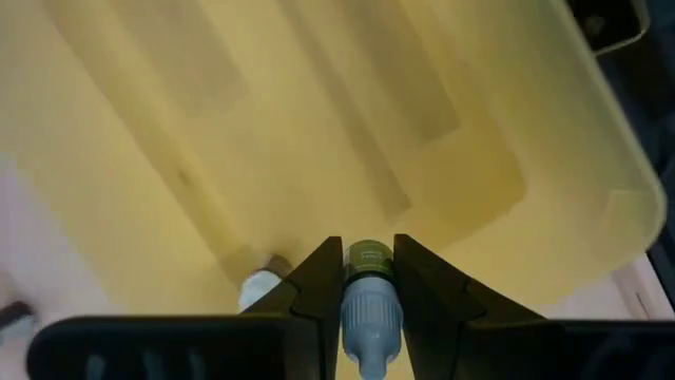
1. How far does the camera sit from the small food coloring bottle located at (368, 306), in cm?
7.8 cm.
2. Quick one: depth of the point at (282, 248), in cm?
18.9 cm.
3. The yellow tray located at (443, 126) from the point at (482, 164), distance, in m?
0.029 m.
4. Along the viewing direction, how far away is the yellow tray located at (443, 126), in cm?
17.8 cm.
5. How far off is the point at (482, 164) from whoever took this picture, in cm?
18.0 cm.
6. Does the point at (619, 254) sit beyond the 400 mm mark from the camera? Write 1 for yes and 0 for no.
0
